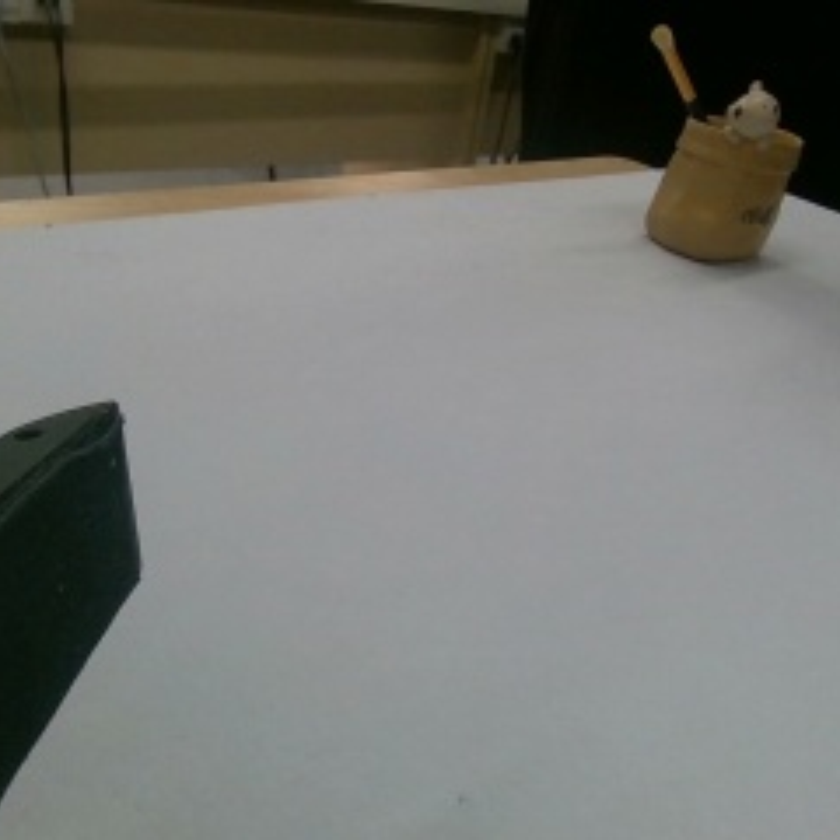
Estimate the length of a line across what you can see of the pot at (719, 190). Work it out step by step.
True size: about 7.3 cm
Edges: (676, 143), (798, 147)
Size in the image = sqrt((798 - 676)^2 + (147 - 143)^2) = 122 px
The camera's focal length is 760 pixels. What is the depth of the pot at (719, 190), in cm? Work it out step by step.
Depth = focal length * true size / size in the image = 760 * 7.3 / 122 = 45.5 cm
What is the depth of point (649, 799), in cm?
16.7
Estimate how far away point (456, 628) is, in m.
0.201
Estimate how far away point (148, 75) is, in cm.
146.3
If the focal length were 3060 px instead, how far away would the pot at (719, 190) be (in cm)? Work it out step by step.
Depth = focal length * true size / size in the image = 3060 * 7.3 / 122 = 183.1 cm
